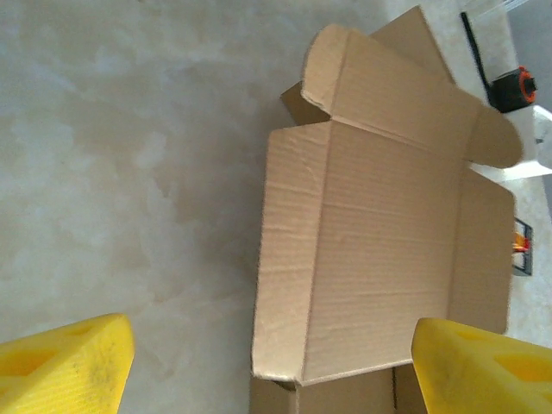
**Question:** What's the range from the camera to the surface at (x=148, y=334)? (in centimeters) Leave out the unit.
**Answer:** 19.7

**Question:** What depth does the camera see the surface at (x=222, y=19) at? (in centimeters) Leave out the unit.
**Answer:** 24.8

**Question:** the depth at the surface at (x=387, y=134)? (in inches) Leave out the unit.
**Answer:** 8.3

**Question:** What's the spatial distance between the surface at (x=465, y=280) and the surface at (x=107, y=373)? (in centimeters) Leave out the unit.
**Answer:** 25.1

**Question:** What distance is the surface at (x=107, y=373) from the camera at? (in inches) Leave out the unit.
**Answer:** 3.2

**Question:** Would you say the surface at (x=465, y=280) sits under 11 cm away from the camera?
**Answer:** No

